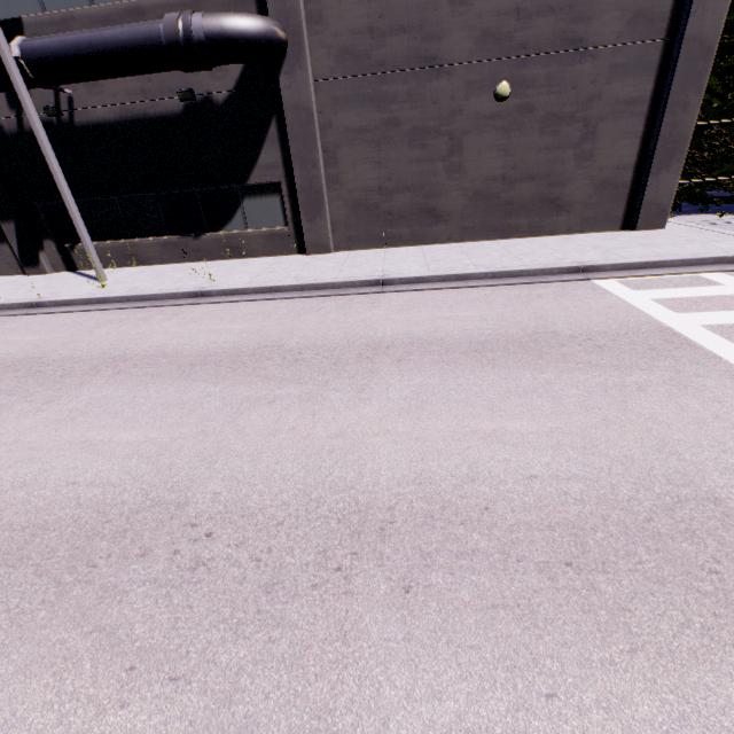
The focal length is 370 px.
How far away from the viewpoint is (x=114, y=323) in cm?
902

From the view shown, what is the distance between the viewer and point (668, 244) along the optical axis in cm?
1020

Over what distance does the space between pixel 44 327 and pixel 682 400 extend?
42.7ft

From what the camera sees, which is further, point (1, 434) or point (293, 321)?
point (293, 321)

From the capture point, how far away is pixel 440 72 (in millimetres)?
10586

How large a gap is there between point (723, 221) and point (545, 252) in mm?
7970

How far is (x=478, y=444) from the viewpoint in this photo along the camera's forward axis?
4.16m

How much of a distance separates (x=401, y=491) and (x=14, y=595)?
339cm

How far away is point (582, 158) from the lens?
37.3 feet

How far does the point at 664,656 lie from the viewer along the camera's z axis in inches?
91.2

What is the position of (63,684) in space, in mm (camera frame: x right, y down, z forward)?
(-2031, 2123, 2457)

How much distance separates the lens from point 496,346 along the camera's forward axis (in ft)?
20.5

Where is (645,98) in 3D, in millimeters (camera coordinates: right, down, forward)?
(8016, -7752, 10578)

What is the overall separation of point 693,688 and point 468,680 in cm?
130

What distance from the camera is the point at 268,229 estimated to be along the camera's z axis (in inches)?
512

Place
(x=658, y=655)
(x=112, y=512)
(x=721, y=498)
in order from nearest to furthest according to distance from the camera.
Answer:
(x=658, y=655)
(x=721, y=498)
(x=112, y=512)

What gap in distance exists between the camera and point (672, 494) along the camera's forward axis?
11.0ft

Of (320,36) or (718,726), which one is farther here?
(320,36)

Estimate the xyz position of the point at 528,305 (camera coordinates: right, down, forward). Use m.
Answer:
(3.42, -1.30, 7.78)

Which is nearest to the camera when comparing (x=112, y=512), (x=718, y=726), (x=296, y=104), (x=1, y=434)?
(x=718, y=726)

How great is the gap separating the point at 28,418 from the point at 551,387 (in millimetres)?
7620

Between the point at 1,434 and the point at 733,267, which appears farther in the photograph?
the point at 733,267

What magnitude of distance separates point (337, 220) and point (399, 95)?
4020 millimetres
